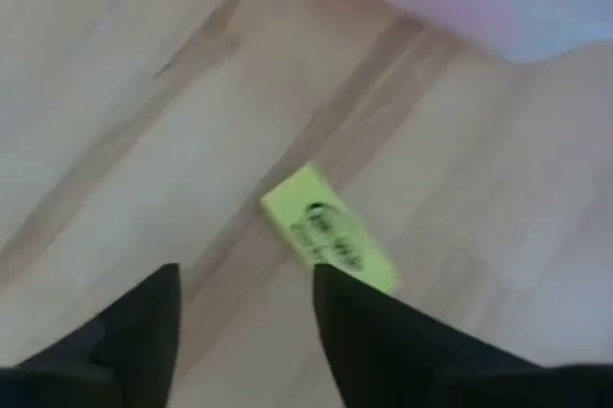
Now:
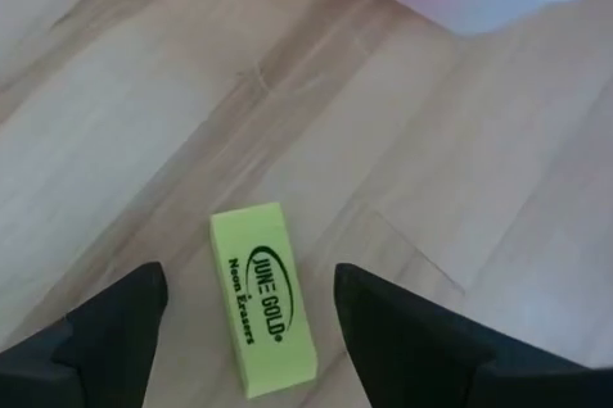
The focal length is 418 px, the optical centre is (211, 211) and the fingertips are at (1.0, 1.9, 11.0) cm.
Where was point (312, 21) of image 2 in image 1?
[377, 57]
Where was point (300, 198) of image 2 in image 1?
[372, 213]
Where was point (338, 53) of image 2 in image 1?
[402, 83]
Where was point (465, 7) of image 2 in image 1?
[519, 38]
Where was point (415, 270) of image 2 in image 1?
[479, 275]
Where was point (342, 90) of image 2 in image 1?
[407, 116]
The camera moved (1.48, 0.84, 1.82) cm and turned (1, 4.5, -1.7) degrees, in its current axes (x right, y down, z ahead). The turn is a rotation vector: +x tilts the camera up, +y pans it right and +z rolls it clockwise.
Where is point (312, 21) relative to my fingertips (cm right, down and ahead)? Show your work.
In image 1: (377, 57)
Lens distortion: small
With the camera's turn undone = (377, 57) rotated by (-1, -4.5, 1.7) degrees = (343, 74)
Shift in y = 74 − 21 = 53 px
Pixels from centre = 74 − 211 = -137 px
Depth = (focal length × move down − pixels from centre × move ahead) / shift = (418 × 0.84 − (-137) × 1.82) / 53 = (351.12 − (-249.34)) / 53 = 600.46 / 53 = 11.3 cm
Right of the camera = (x − centre x) × depth / focal length = (312 − 211) × 11.3 / 418 = 2.7 cm
Down from the camera = (y − centre y) × depth / focal length = (21 − 211) × 11.3 / 418 = -5.1 cm
Offset = (right, down, depth) − fingertips = (2.7, -5.1, 11.3) − (1.0, 1.9, 11.0) = (1.7, -7.0, 0.3) cm
Between the fingers? no
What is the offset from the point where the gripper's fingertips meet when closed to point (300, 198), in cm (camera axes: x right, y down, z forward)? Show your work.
In image 1: (372, 213)
Lens distortion: small
With the camera's turn undone = (372, 213) rotated by (-1, -4.5, 1.7) degrees = (335, 224)
Shift in x = 335 − 300 = 35 px
Pixels from centre = 335 − 211 = 124 px
Depth = (focal length × move right − pixels from centre × move ahead) / shift = (418 × 1.48 − 124 × 1.82) / 35 = (618.64 − 225.68) / 35 = 392.96 / 35 = 11.2 cm
Right of the camera = (x − centre x) × depth / focal length = (300 − 211) × 11.2 / 418 = 2.4 cm
Down from the camera = (y − centre y) × depth / focal length = (198 − 211) × 11.2 / 418 = -0.3 cm
Offset = (right, down, depth) − fingertips = (2.4, -0.3, 11.2) − (1.0, 1.9, 11.0) = (1.4, -2.2, 0.2) cm
Between the fingers? no
